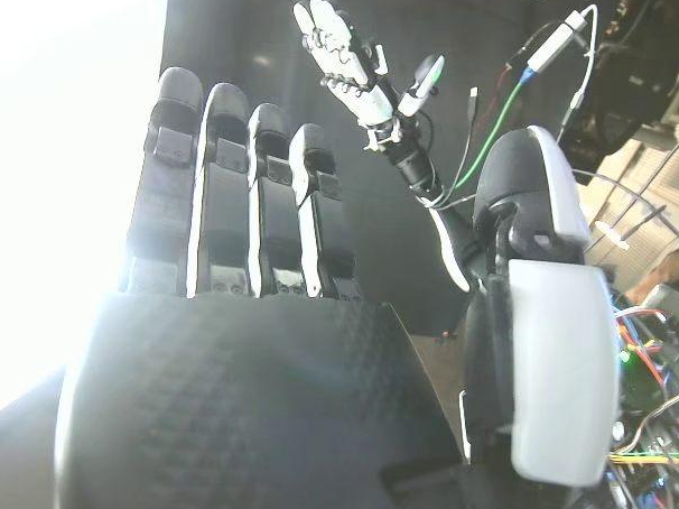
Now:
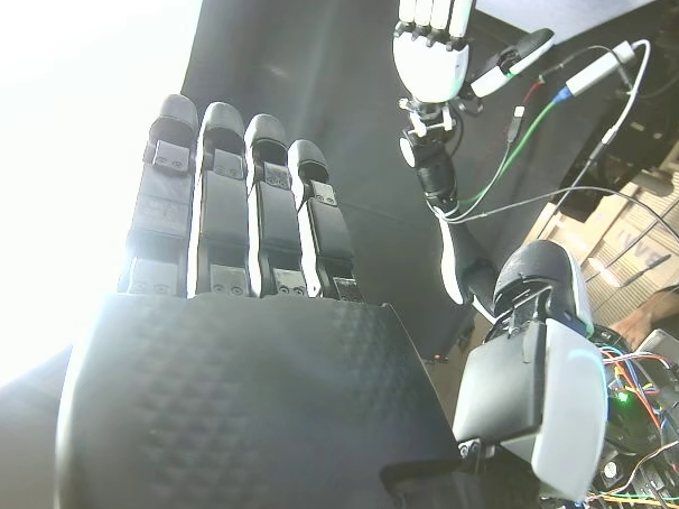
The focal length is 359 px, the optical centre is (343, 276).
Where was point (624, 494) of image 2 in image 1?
[632, 453]
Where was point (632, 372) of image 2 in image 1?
[632, 329]
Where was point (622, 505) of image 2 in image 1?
[631, 465]
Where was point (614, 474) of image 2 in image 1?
[622, 434]
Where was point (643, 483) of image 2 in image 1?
[650, 440]
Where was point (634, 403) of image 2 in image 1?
[636, 360]
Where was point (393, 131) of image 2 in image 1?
hidden
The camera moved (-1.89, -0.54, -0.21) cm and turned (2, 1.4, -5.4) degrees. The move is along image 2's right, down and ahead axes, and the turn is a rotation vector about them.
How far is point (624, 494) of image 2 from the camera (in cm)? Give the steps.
Same point in image 1: (632, 453)
Lens distortion: too large to triangulate
Depth ~ 29.0 cm
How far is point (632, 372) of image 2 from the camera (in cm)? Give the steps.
Same point in image 1: (632, 329)
Lens distortion: too large to triangulate
Depth ~ 31.4 cm
